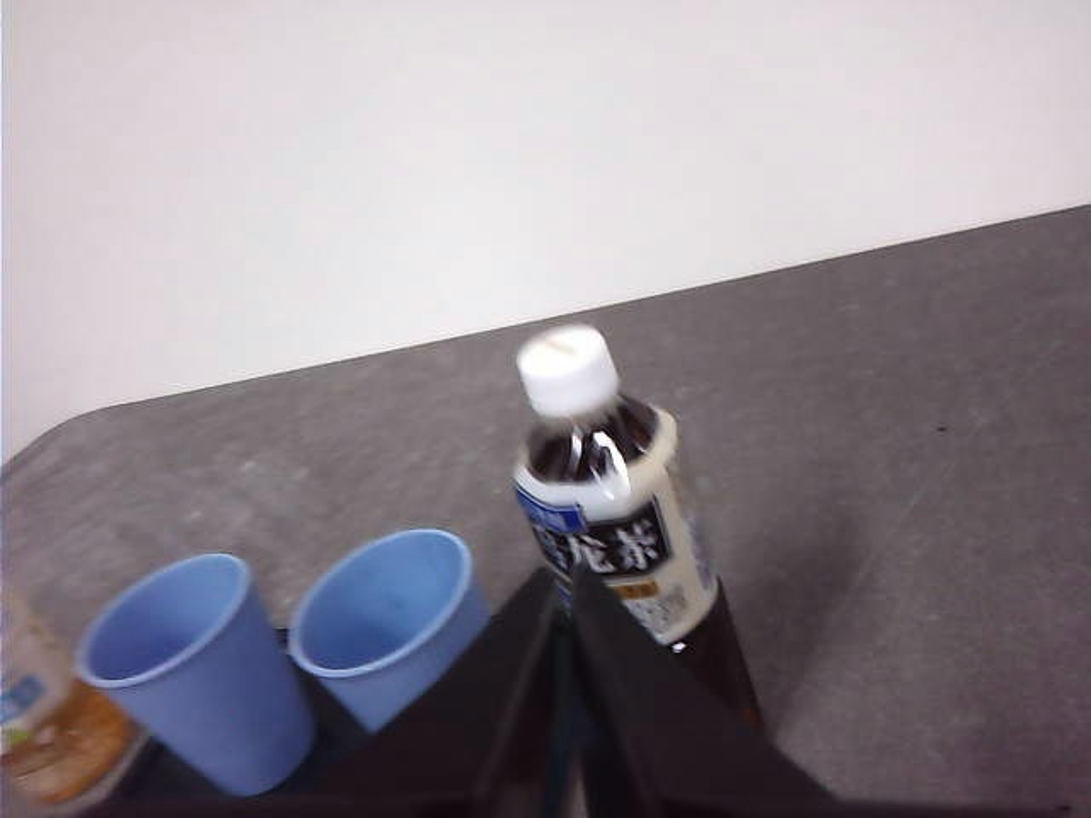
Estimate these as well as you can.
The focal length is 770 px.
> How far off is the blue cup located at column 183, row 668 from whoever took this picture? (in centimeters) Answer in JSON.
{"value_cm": 34.5}
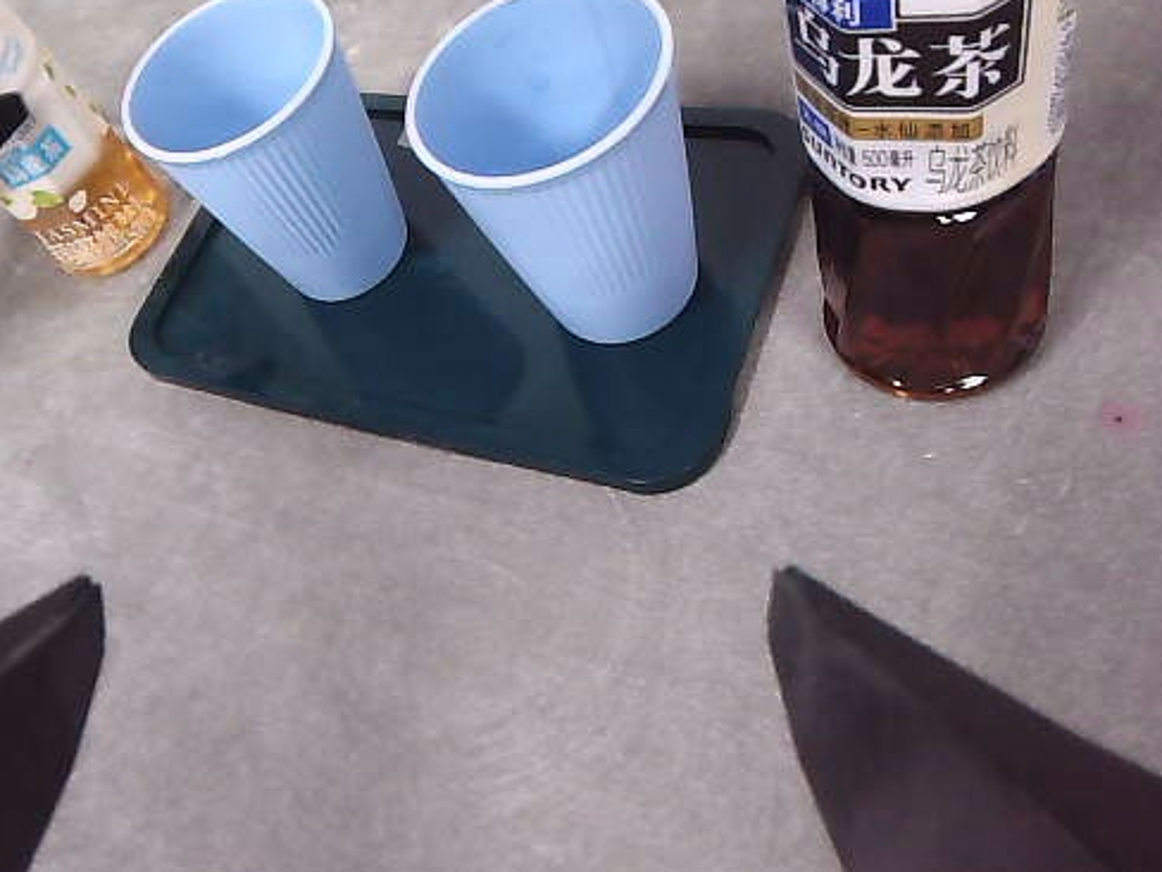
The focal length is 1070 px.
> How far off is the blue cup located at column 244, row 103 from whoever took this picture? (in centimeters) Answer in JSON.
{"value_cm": 42.3}
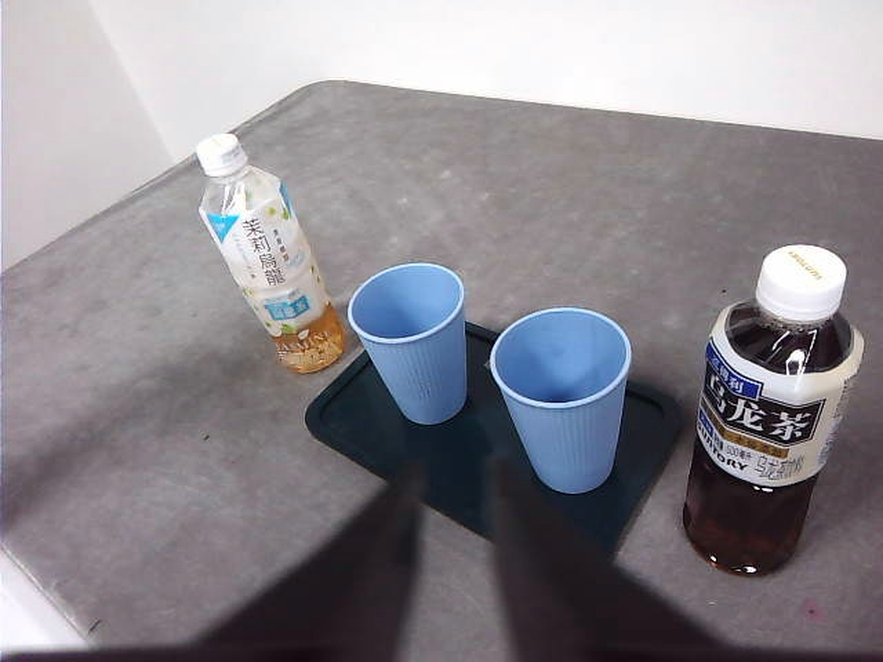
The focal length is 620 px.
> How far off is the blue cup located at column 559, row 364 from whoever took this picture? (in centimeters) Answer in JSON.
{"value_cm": 41.7}
